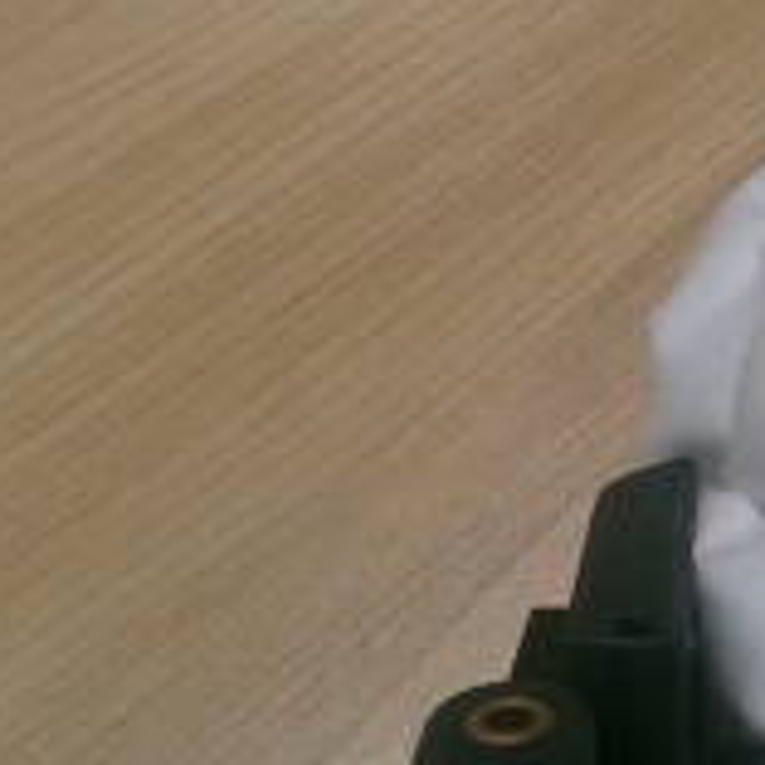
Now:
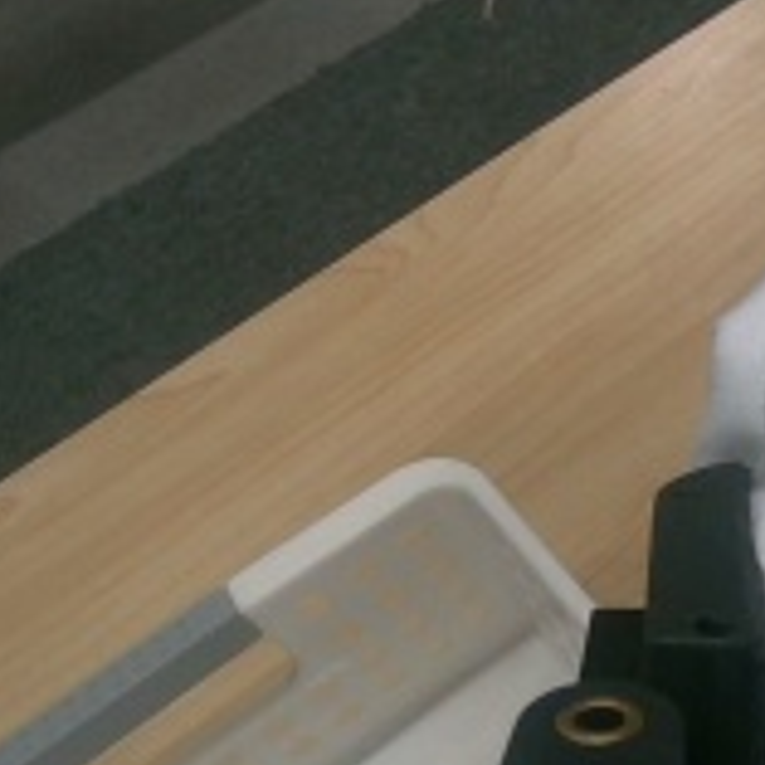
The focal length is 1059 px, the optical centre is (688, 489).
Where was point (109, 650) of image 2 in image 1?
out of view
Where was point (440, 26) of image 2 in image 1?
out of view
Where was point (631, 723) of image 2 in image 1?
on the gripper
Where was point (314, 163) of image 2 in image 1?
out of view
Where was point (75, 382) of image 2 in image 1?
out of view
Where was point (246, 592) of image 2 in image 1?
out of view
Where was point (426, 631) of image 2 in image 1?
out of view
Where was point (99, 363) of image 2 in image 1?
out of view
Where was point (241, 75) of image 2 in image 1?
out of view
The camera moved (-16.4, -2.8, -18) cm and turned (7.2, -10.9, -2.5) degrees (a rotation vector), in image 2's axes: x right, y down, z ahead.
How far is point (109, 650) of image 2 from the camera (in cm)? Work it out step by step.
Match in image 1: out of view, so can't triangulate
Estimated depth ≈ 34.2 cm
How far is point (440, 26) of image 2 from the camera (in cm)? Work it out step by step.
Match in image 1: out of view, so can't triangulate
Estimated depth ≈ 140.2 cm
